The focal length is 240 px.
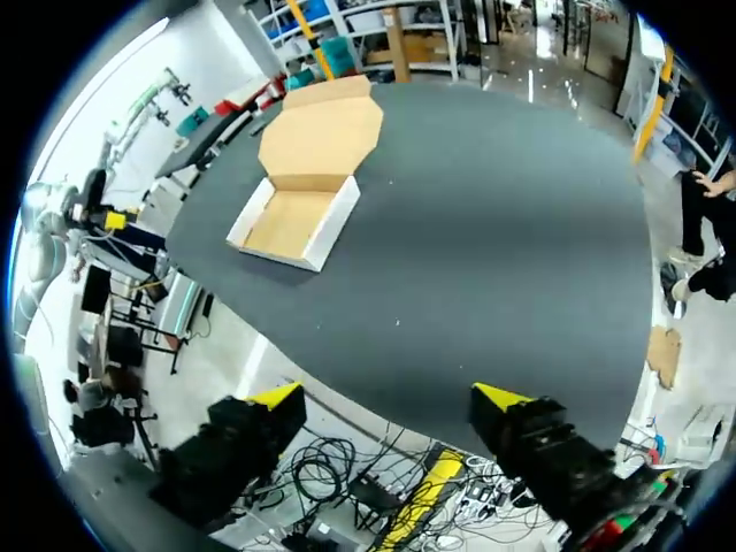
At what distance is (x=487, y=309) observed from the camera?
25.4cm

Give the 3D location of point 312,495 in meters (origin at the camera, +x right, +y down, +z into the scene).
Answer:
(-0.323, 0.888, 0.762)

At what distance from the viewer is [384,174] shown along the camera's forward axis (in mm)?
355

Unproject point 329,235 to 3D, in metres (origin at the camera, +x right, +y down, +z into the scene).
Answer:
(-0.076, -0.082, 0.316)

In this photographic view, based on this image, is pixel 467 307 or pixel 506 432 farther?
pixel 467 307

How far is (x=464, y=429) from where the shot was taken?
0.220 meters

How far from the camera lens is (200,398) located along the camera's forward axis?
3.993ft

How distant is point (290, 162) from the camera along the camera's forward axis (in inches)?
13.75

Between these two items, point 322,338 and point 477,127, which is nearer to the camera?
point 322,338

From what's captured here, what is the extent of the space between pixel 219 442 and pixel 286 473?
1.120m

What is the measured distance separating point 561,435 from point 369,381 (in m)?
0.229

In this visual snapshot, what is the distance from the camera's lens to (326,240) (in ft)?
1.030

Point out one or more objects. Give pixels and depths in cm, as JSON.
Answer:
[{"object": "box", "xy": [293, 219], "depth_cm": 37.0}]

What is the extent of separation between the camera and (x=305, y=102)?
30.9 cm

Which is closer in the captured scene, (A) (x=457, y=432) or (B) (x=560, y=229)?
(A) (x=457, y=432)

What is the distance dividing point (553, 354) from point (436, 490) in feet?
2.969

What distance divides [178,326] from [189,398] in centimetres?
55.8

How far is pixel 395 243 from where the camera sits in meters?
0.309
